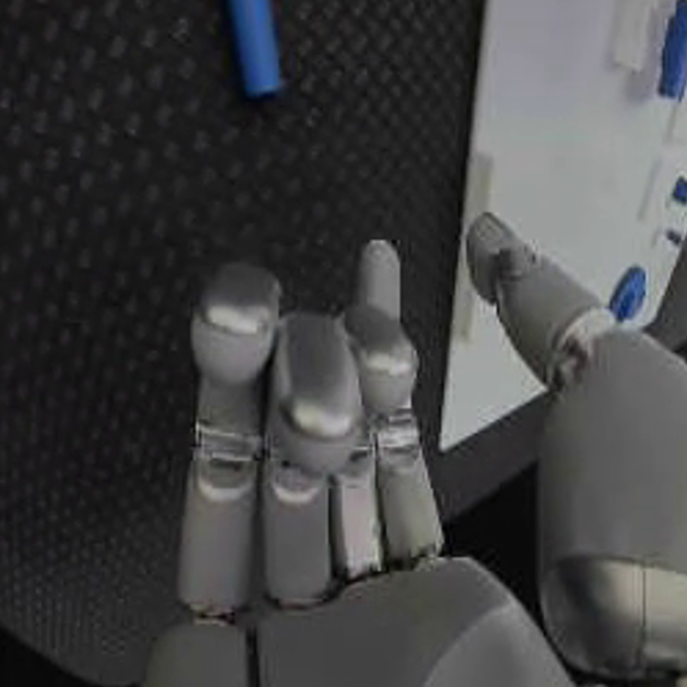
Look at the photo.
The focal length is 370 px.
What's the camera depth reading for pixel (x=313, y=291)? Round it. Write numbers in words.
eight inches
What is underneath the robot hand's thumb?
A flat white surface
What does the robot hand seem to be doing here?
Possibly reaching for an object
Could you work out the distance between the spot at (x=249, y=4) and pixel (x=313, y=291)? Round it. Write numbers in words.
four inches
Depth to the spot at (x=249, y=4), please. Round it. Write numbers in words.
four inches
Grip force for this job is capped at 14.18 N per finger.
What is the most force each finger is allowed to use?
Each finger may use at most 14.18 N.
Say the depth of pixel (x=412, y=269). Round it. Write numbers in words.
eight inches
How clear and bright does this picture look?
It is rather dim and a bit blurry, with soft detail.
